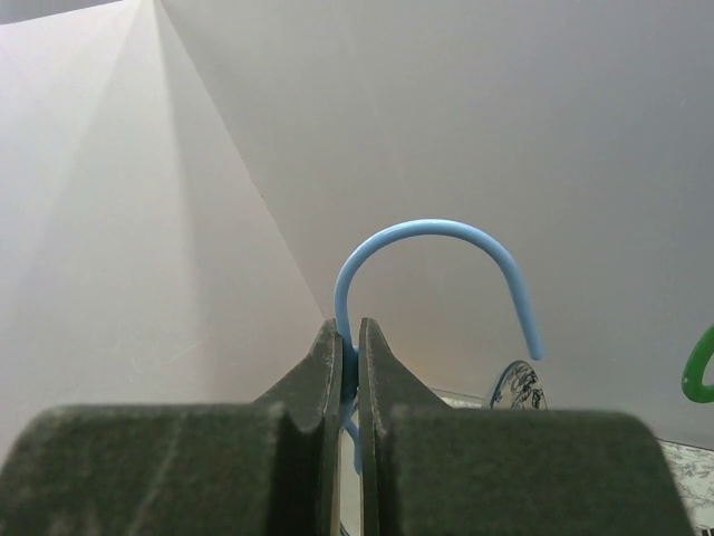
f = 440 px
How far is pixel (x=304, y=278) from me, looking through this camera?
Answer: 1.087 m
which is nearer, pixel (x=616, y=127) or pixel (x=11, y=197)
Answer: Pixel (x=616, y=127)
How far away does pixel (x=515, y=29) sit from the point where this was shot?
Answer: 0.533 m
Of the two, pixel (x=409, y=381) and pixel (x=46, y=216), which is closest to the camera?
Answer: Pixel (x=409, y=381)
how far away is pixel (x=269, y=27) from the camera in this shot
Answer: 0.742 m
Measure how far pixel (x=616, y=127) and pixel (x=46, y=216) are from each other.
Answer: 0.860 m
